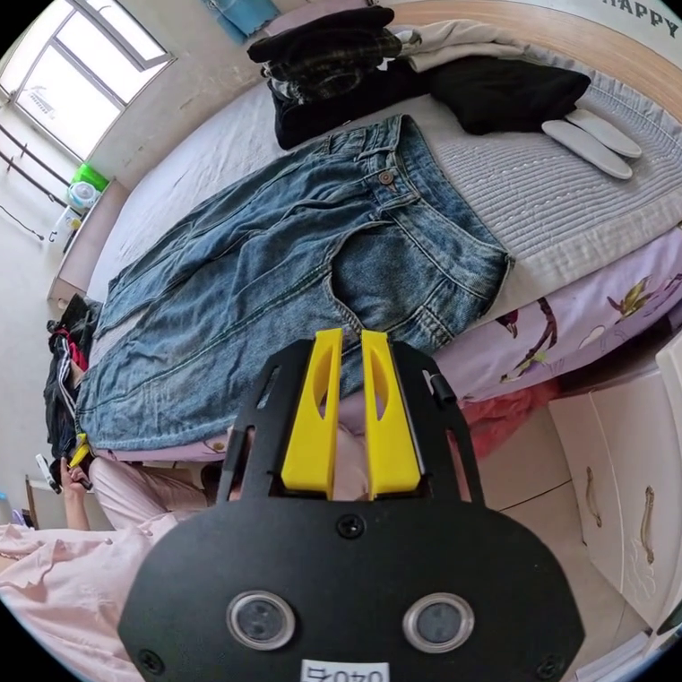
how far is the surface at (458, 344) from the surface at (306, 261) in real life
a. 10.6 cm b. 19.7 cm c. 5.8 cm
b

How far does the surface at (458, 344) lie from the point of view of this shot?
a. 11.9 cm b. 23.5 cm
b

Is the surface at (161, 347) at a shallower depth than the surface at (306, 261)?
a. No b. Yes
a

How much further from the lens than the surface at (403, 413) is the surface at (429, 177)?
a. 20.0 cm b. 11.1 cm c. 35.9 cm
a

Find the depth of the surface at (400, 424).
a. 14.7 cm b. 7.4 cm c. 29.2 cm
b

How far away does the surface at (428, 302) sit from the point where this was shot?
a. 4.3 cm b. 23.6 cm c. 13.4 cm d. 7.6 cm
b

